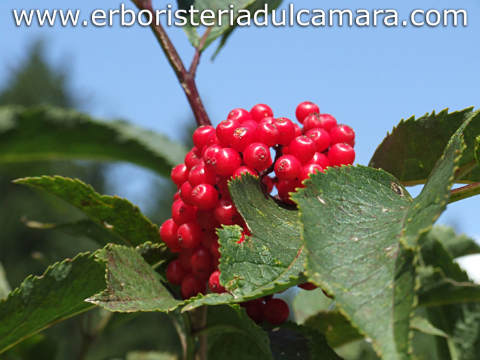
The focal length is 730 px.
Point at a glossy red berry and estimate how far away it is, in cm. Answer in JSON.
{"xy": [170, 234], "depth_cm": 13.7}
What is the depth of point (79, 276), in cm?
13.3
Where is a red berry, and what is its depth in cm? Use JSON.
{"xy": [201, 263], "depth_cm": 13.1}
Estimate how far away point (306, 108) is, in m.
0.14
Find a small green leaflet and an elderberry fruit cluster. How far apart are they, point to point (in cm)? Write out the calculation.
Small green leaflet: at (99, 209), depth ≈ 14.7 cm
Elderberry fruit cluster: at (232, 161), depth ≈ 12.6 cm
Gap across the image ≈ 2.8 cm
Depth gap = 14.7 - 12.6 = 2.1 cm
Total distance = sqrt(gap across the image^2 + depth gap^2) = sqrt(2.8^2 + 2.1^2) = 3.5 cm
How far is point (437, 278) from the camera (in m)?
0.16
